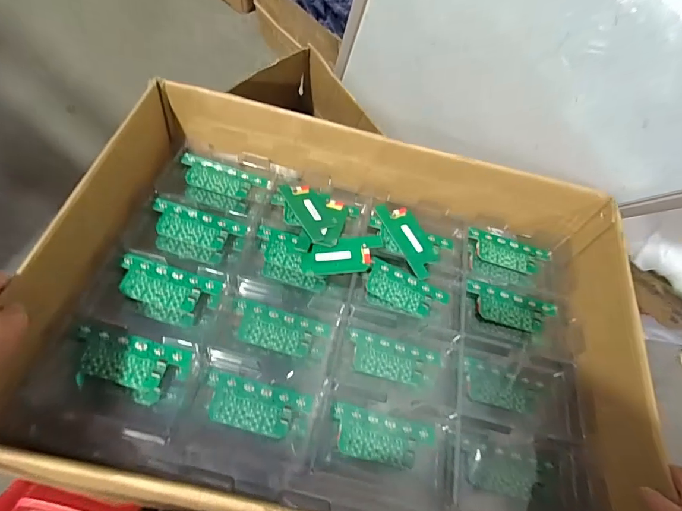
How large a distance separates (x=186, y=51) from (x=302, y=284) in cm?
102.7

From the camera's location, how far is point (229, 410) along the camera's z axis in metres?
0.477

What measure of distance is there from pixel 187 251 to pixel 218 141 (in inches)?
7.61

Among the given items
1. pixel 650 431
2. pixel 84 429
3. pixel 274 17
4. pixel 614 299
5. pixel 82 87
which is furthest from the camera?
pixel 82 87

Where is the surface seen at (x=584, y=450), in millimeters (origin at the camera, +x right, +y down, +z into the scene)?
(293, 234, 486)

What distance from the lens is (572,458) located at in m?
0.496

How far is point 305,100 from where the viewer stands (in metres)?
1.068

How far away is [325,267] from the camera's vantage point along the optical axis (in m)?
0.570

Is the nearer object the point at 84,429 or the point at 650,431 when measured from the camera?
the point at 650,431

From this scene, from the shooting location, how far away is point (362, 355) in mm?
540

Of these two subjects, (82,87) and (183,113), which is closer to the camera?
(183,113)

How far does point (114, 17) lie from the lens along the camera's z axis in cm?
123.0

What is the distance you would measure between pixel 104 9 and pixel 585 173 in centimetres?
139.9

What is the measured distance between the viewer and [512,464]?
1.616ft

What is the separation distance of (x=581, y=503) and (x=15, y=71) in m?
1.652

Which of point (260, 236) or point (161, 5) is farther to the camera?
point (161, 5)

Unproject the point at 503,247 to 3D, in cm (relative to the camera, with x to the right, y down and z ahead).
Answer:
(26.1, -1.3, 64.7)

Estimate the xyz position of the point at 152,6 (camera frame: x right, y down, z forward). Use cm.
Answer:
(-57.1, -75.7, 122.6)

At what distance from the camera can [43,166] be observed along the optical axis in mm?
1167

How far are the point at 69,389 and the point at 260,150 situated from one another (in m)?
0.419

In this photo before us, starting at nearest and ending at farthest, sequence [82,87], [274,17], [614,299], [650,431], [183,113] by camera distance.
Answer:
[650,431], [614,299], [183,113], [274,17], [82,87]

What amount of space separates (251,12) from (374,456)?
4.230ft

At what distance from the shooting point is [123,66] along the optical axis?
4.064 ft
